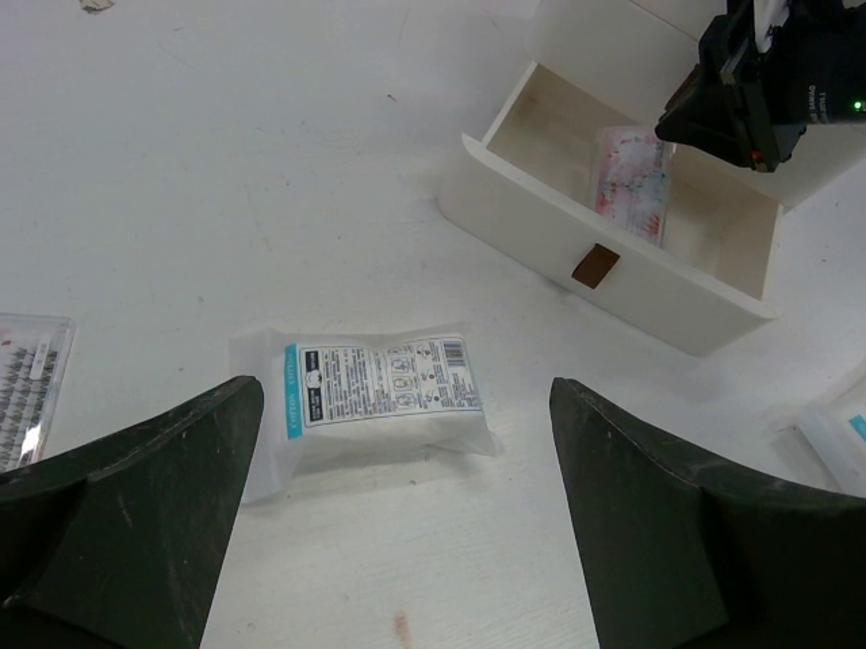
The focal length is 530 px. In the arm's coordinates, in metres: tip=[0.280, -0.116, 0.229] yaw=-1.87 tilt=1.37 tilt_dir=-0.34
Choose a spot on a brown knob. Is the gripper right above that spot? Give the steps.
Brown knob: at (596, 265)
Where the gripper would land: (334, 509)
Error right in the image ~ 0.173 m
Error up in the image ~ 0.173 m
Image right, in the arm's axes = (cos(yaw), sin(yaw)) = (cos(-1.87), sin(-1.87)) = (-0.295, -0.956)
Image up, in the arm's axes = (-sin(yaw), cos(yaw)) = (0.956, -0.295)
Move = error right * image right + error up * image up = 0.173 * (-0.295, -0.956) + 0.173 * (0.956, -0.295) = (0.114, -0.216) m
Target = tip + move = (0.280, -0.116) + (0.114, -0.216) = (0.394, -0.332) m
Length of the move = sqrt(0.114**2 + (-0.216)**2) = 0.244 m
Lined up (within 0.02 m)? 0.244 >= 0.02, so no
